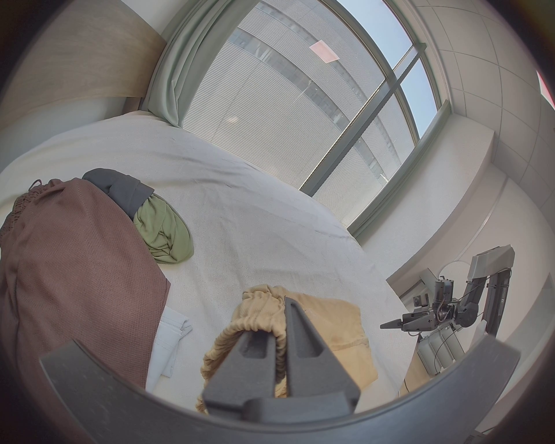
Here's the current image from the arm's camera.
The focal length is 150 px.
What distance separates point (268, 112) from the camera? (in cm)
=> 104.0
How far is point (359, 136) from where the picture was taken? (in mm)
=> 1223
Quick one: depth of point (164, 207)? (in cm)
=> 24.5
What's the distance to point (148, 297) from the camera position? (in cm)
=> 14.2
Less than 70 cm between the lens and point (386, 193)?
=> No
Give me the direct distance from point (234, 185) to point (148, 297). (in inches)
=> 20.7
